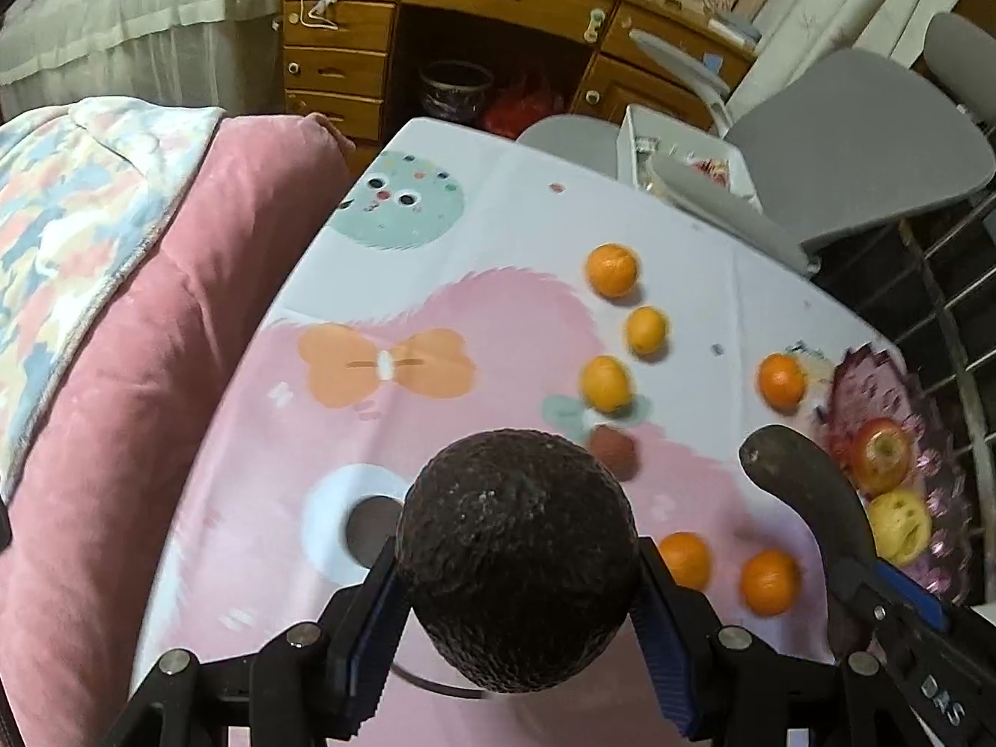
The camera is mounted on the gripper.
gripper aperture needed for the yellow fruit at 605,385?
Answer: About 3.2 centimetres across.
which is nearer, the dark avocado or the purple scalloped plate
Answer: Looks like the dark avocado.
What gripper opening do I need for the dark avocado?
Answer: Somewhere near 5.0 centimetres.
